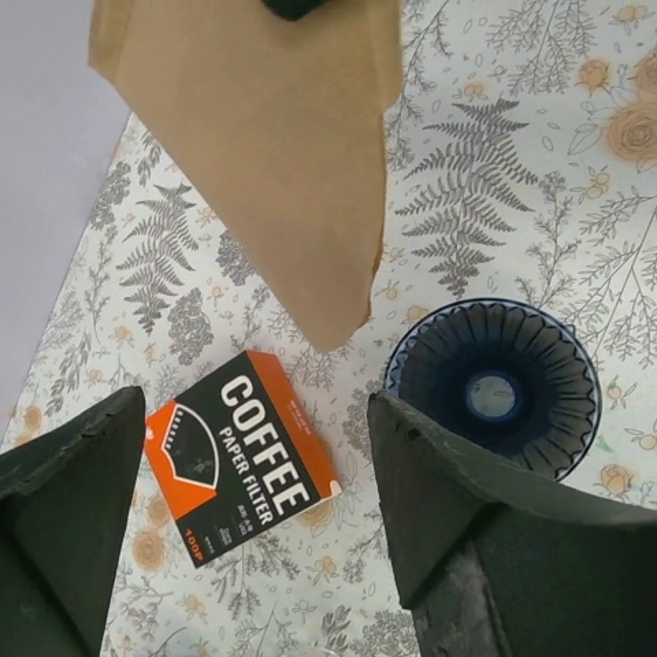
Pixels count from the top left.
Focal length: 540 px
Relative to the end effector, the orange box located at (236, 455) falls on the left.
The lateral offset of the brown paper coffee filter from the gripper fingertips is 0.3 cm to the right.
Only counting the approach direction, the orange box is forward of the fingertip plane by 11.6 cm.
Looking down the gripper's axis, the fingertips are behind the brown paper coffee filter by 1.8 cm.
